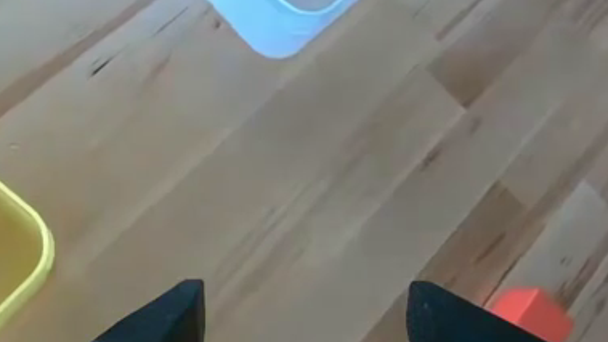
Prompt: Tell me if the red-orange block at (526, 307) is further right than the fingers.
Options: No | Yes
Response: Yes

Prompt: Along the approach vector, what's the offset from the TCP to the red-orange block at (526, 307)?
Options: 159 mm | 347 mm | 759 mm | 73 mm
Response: 159 mm

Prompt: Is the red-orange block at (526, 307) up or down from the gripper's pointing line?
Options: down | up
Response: down

